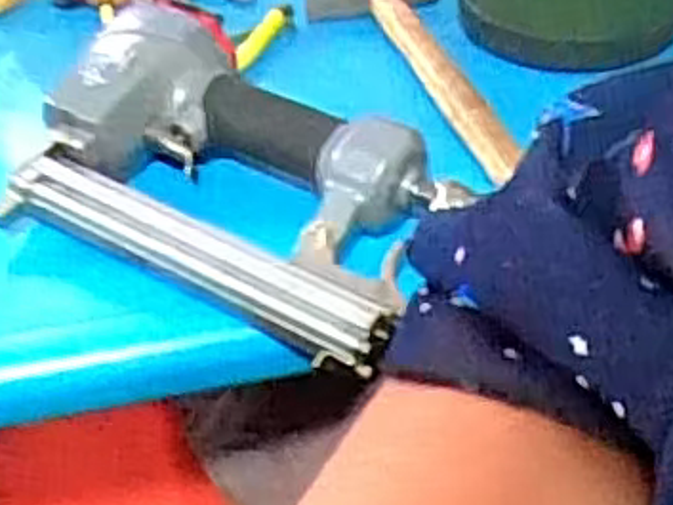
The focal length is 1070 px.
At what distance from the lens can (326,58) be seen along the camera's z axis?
738 millimetres

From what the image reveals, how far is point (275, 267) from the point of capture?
1.659 feet

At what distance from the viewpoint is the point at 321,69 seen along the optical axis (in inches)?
29.07

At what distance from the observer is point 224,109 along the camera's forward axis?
1.969 ft

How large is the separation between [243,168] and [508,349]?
391 mm

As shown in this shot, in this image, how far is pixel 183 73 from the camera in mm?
598

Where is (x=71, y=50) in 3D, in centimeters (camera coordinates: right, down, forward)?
(-17.7, -13.4, 71.0)

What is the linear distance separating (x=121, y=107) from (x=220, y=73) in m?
0.06

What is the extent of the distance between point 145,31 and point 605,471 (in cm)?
44.1

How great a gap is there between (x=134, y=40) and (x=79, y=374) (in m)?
0.20

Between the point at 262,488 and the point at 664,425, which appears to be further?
the point at 262,488

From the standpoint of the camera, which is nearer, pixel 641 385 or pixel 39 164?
pixel 641 385

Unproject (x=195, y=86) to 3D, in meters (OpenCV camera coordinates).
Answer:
(-0.079, -0.092, 0.597)

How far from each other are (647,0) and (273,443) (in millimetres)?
462

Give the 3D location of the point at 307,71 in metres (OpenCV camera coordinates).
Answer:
(-0.020, -0.123, 0.735)

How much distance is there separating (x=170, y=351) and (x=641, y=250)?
31.2 centimetres

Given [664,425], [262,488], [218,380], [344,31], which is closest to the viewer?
[664,425]

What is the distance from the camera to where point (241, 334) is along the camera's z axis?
513 millimetres

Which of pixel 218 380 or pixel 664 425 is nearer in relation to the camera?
pixel 664 425

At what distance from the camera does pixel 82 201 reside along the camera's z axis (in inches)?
21.03

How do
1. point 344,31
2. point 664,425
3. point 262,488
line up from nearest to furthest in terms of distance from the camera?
1. point 664,425
2. point 344,31
3. point 262,488

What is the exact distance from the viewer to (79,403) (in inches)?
20.21

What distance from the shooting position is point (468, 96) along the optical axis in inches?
24.98
